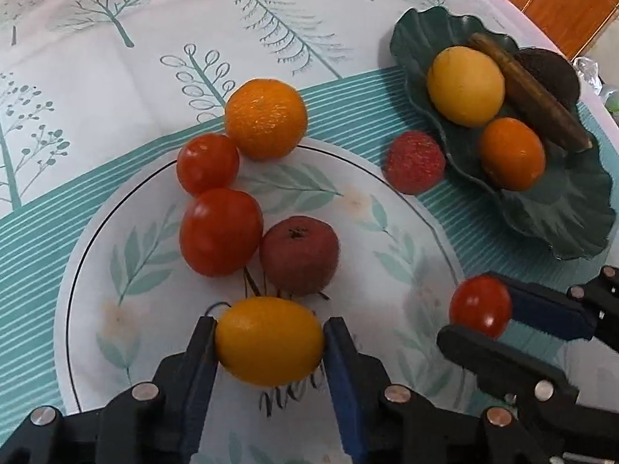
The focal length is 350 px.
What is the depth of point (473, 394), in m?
0.145
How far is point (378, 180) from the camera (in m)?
0.182
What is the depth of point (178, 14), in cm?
21.7
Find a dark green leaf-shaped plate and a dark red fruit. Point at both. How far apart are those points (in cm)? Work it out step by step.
Dark green leaf-shaped plate: pixel (551, 205), depth ≈ 19.0 cm
Dark red fruit: pixel (300, 251), depth ≈ 13.1 cm
Difference across the image ≈ 19.9 cm
Depth difference = 19.0 - 13.1 = 5.9 cm
Straight-line distance = sqrt(difference across the image^2 + depth difference^2) = sqrt(19.9^2 + 5.9^2) = 20.8 cm
